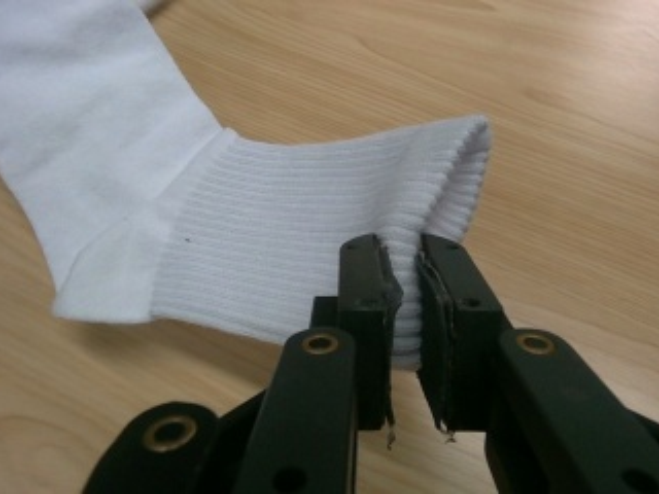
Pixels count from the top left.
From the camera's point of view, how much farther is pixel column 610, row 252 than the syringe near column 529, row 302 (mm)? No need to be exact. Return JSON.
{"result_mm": null}
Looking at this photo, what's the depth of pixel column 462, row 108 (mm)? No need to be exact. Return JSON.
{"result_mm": 205}
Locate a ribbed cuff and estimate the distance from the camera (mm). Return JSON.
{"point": [264, 225], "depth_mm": 140}
